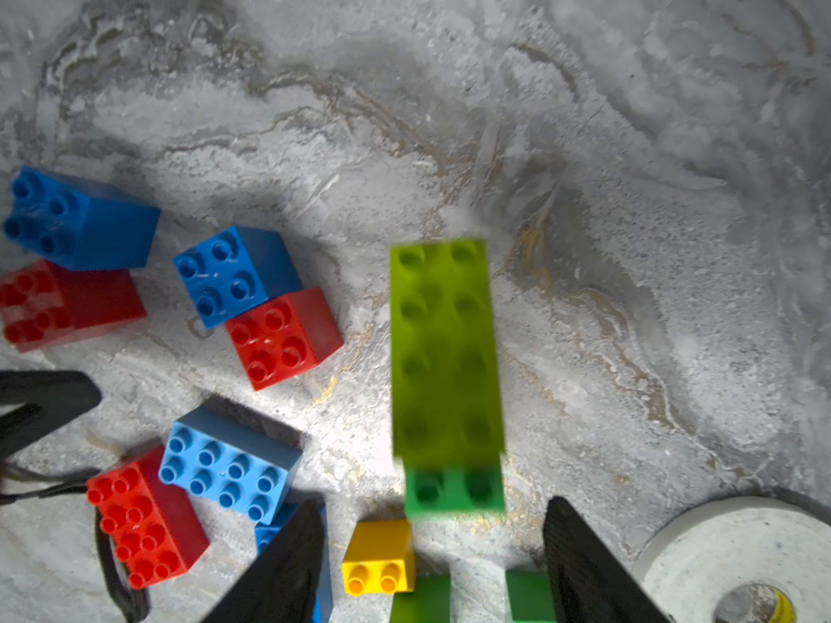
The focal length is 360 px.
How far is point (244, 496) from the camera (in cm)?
18.8
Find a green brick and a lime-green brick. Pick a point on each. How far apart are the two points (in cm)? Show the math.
Green brick: at (421, 608), depth ≈ 19.0 cm
Lime-green brick: at (446, 404), depth ≈ 10.5 cm
Difference across the image ≈ 12.0 cm
Depth difference = 19.0 - 10.5 = 8.5 cm
Straight-line distance = √(difference across the image² + depth difference²) = √(12.0² + 8.5²) = 14.7 cm
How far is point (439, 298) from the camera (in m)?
0.111
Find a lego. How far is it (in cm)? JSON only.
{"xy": [238, 272], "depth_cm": 15.2}
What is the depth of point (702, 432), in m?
0.190
